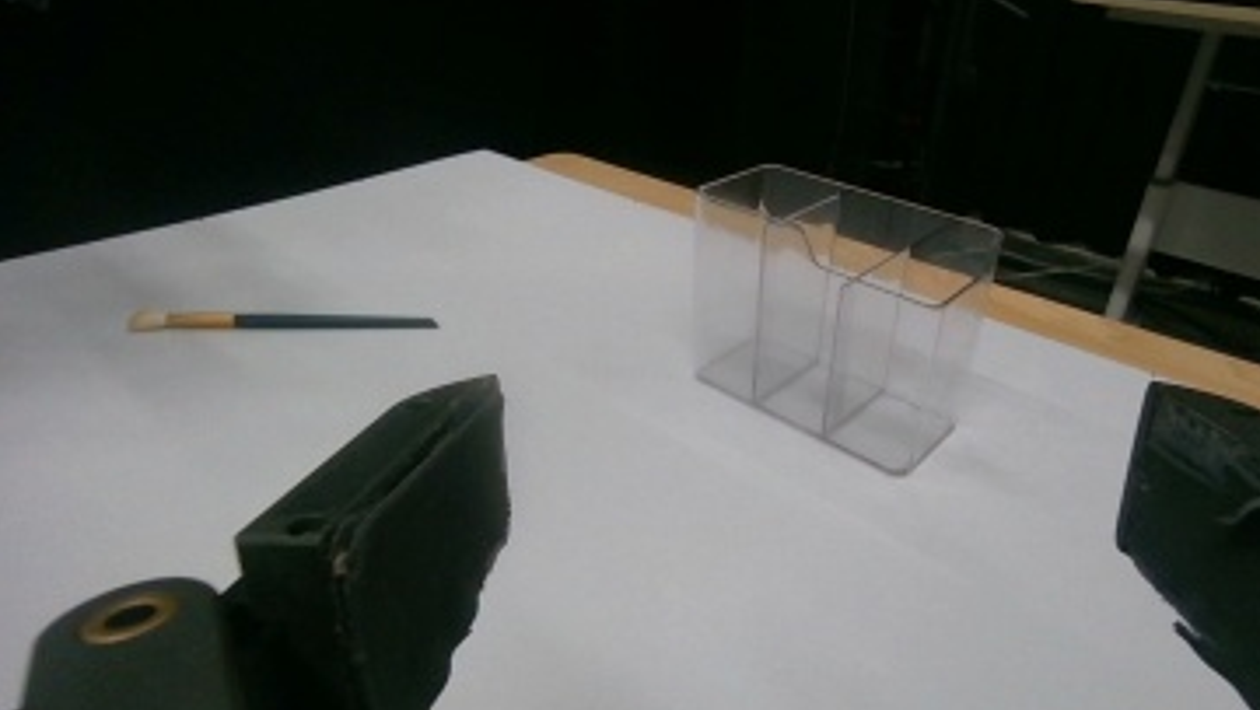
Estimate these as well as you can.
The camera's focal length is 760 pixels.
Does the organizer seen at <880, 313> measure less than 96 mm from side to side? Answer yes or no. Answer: No.
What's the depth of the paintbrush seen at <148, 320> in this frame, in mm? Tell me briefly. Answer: Relative to the camera, the paintbrush seen at <148, 320> sits at a depth of 420 mm.
